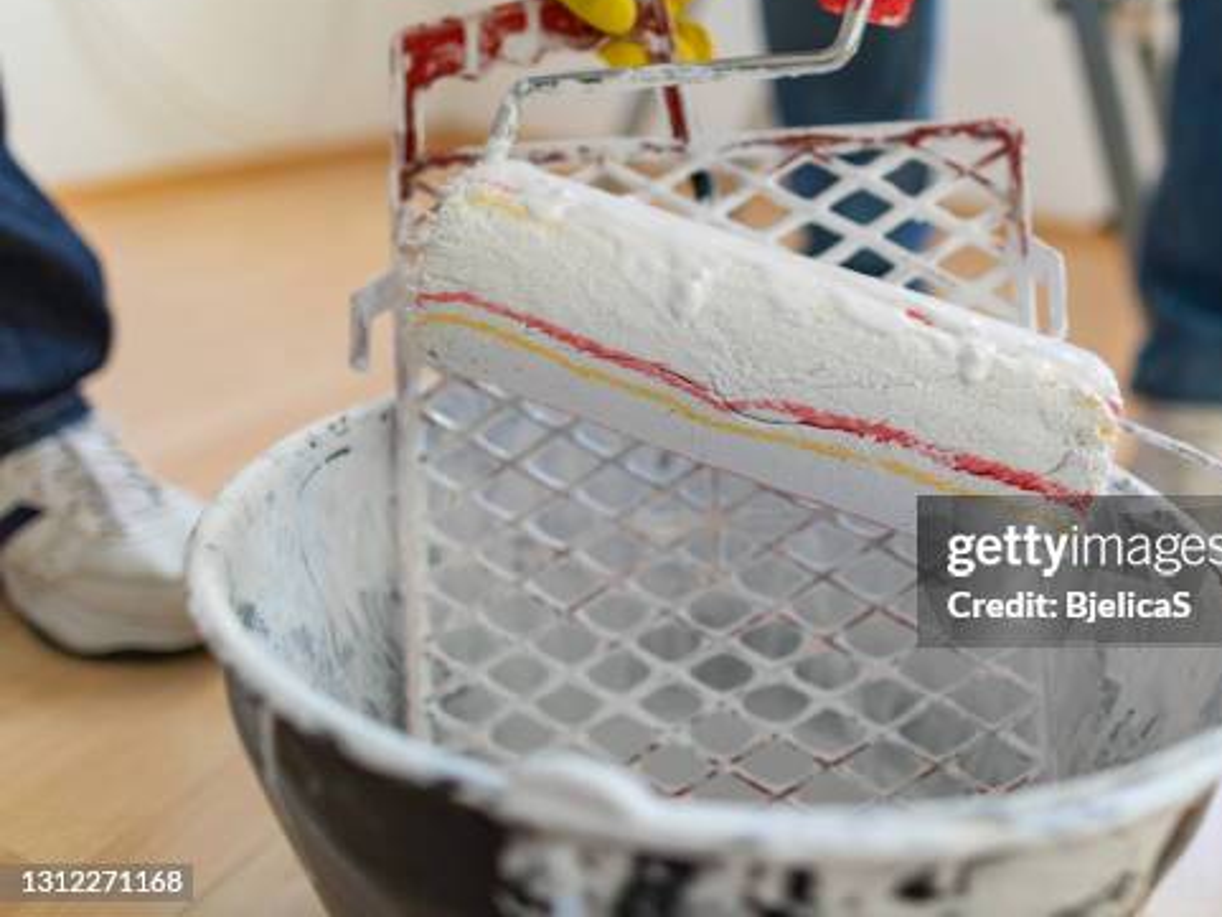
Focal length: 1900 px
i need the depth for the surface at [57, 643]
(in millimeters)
The depth is 989 millimeters.
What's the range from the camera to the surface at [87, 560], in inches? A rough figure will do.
The camera is 38 inches from the surface at [87, 560].
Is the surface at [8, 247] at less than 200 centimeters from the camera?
Yes
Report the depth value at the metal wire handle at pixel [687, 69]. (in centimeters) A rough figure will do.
74 centimeters from the camera.
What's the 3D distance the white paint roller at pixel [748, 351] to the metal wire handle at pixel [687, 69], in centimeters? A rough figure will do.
Estimated: 12 centimeters.
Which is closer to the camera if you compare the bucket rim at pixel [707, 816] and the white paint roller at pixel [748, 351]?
That's the bucket rim.
